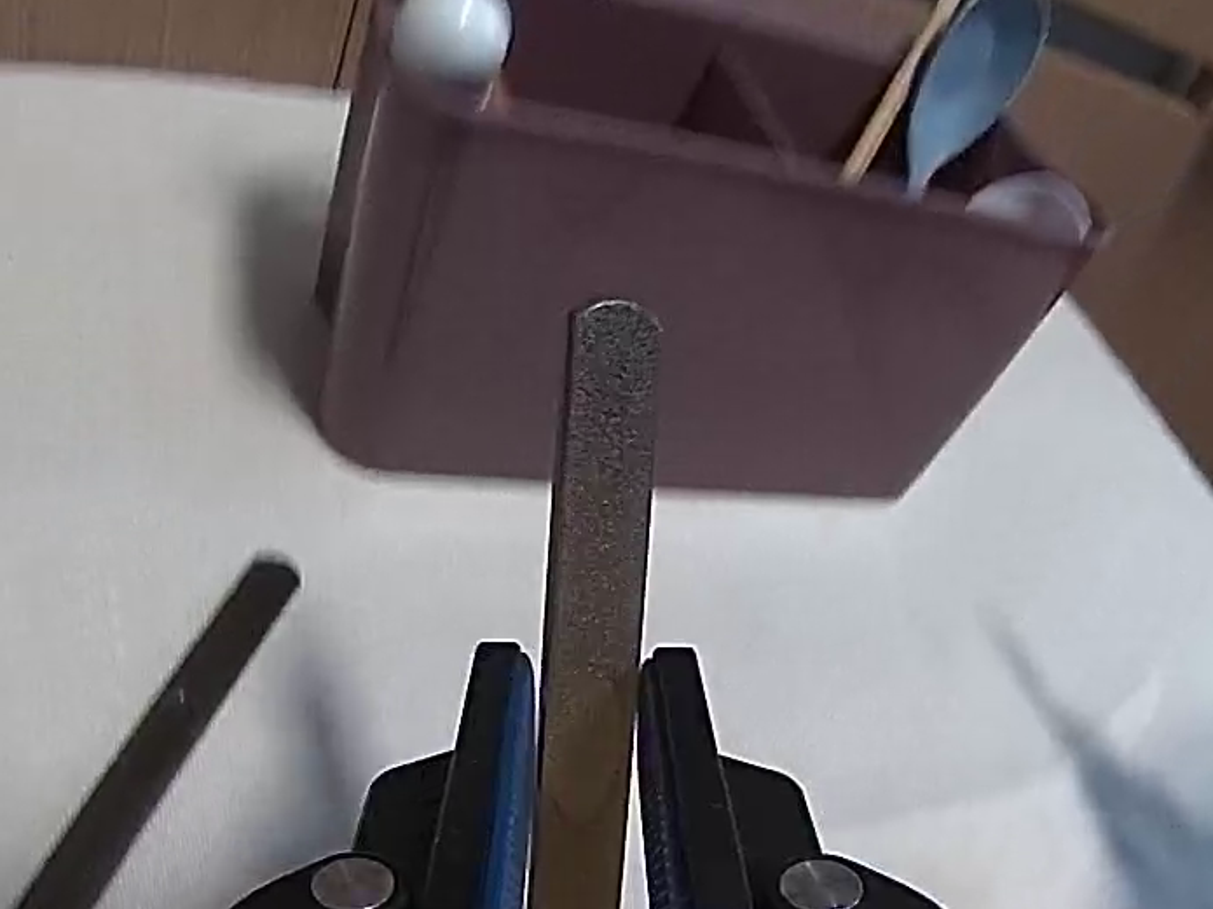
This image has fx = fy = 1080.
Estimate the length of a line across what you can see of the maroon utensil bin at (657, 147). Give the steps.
Actual size ≈ 12.6 cm
Edge pixels: (697, 487), (725, 12)
Apparent size = √((725 - 697)² + (487 - 12)²) = 476 px
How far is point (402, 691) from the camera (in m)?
0.216
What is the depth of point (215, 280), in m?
0.288
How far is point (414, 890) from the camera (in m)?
0.080
